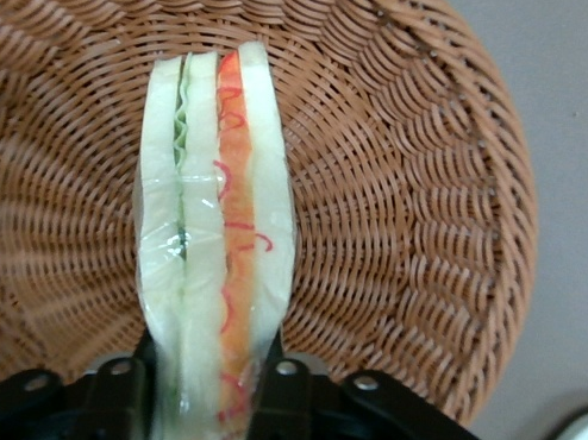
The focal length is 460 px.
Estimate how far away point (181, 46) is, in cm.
21.9
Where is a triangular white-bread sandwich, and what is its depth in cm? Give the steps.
Location: (213, 250)
Endpoints: (136, 254), (295, 251)
Size in the image = √((295 − 136)² + (254 − 251)²) = 159 px
Real size ≈ 4.8 cm
Distance = focal length × real size / size in the image = 460 × 4.8 / 159 = 13.9 cm
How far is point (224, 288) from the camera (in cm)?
13.4
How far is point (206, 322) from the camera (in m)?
0.13
